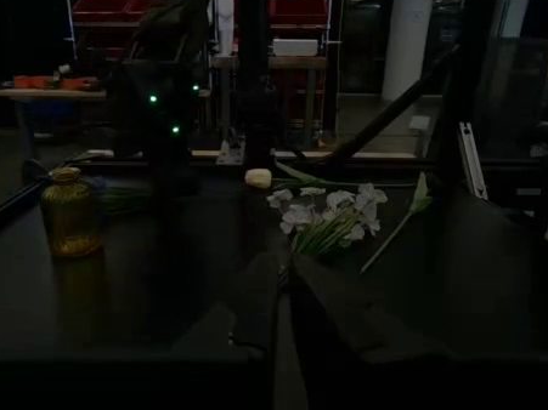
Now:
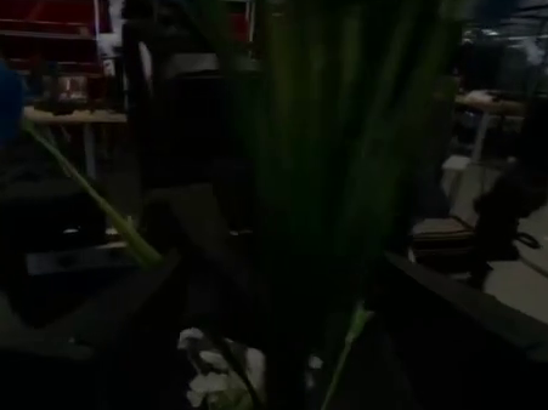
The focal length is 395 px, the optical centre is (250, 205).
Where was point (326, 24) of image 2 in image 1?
moved
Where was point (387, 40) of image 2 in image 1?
moved
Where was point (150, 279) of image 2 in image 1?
on the gripper
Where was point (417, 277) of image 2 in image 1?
on the gripper
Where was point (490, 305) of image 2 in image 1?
on the gripper
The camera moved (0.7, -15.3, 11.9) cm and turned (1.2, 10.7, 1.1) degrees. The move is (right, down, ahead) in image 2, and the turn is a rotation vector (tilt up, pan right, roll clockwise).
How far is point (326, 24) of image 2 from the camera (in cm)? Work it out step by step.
Match in image 1: it moved, so can't triangulate
Estimated depth ≈ 8.3 cm
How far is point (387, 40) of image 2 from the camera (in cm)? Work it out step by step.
Match in image 1: it moved, so can't triangulate
Estimated depth ≈ 8.4 cm
